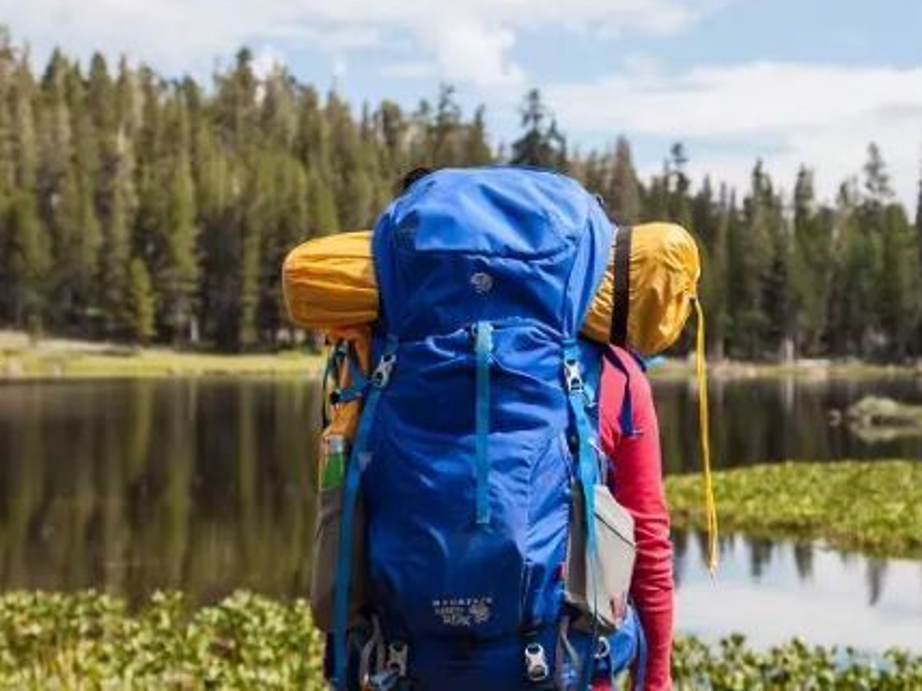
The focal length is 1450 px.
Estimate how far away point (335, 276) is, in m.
3.953
